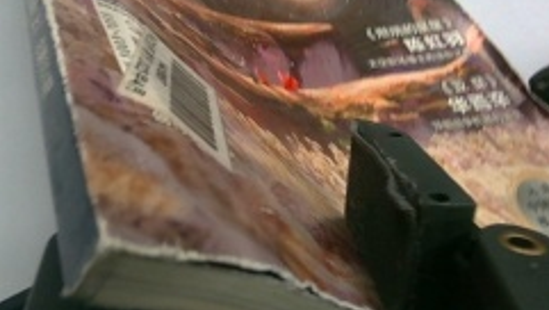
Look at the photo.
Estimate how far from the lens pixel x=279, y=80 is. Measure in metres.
0.18m
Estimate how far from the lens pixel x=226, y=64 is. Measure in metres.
0.17m
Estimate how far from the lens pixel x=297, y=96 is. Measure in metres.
0.17m
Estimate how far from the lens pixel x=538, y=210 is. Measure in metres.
0.16m
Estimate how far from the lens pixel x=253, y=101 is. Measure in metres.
0.17m
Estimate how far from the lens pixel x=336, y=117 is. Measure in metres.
0.17m
